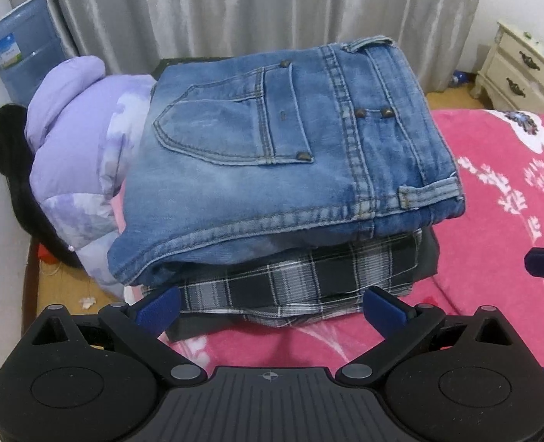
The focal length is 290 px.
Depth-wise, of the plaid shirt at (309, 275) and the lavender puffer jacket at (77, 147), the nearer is the plaid shirt.
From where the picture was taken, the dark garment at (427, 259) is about 9.3 in away.
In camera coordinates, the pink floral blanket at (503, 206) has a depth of 12.9 in.
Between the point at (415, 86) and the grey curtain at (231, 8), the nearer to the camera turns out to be the point at (415, 86).
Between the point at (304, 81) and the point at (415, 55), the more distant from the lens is the point at (415, 55).
